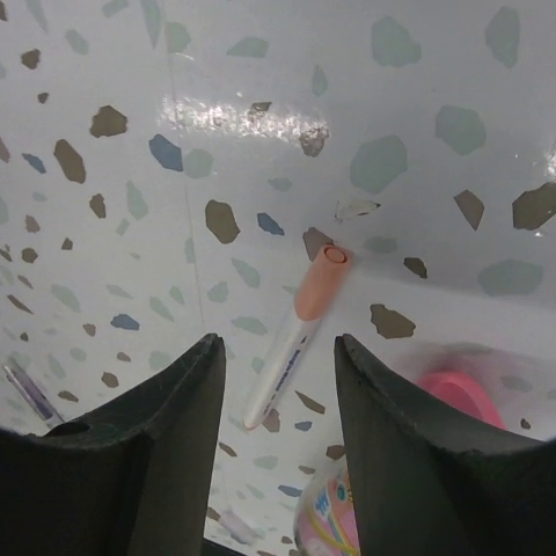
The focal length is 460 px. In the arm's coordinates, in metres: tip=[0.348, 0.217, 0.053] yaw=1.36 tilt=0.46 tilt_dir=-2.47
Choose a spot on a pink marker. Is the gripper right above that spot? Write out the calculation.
Pink marker: pixel (328, 269)
Going straight down, the gripper lands at: (310, 286)
Gap right in the picture: about 0.006 m
Gap up in the picture: about 0.009 m
Picture right, in the arm's axes = (cos(yaw), sin(yaw)) = (cos(1.36), sin(1.36)) = (0.209, 0.978)
Picture up, in the arm's axes = (-sin(yaw), cos(yaw)) = (-0.978, 0.209)
Move = gap right * picture right + gap up * picture up = 0.006 * (0.209, 0.978) + 0.009 * (-0.978, 0.209) = (-0.008, 0.008) m
Target = tip + move = (0.348, 0.217) + (-0.008, 0.008) = (0.340, 0.225) m
Distance to move = sqrt((-0.008)^2 + 0.008^2) = 0.011 m
Lined up (within 0.02 m)? 0.011 < 0.02, so yes
